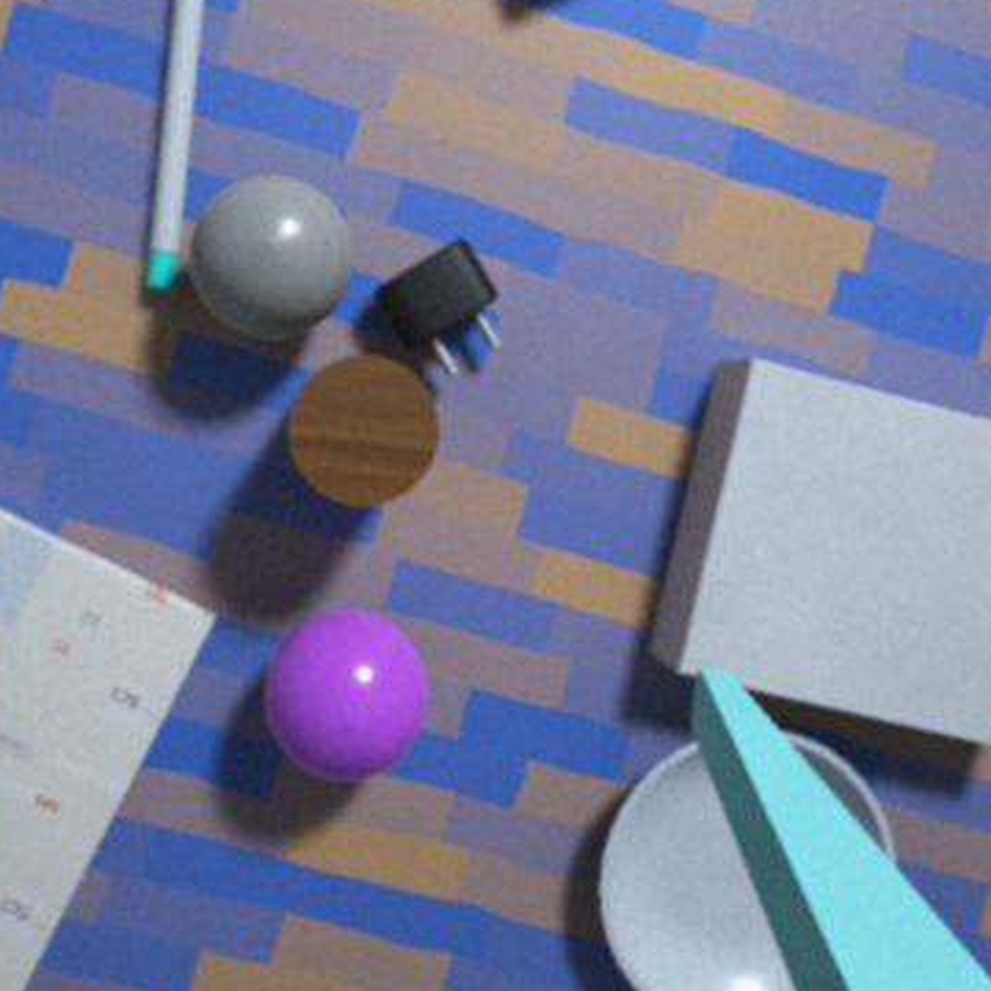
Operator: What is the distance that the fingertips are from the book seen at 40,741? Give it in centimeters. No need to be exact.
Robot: Looks like 25 centimeters.
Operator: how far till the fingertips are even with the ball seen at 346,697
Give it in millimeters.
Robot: The ball seen at 346,697: 141 millimeters.
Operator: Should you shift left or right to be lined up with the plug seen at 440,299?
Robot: Right, no doubt.
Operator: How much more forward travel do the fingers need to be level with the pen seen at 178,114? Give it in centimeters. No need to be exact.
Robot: Estimated 25 centimeters.
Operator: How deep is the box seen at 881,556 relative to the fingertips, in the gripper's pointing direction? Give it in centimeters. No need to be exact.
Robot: I'd say 20 centimeters.
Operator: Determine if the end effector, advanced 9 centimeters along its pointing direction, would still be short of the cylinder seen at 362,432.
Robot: Yes
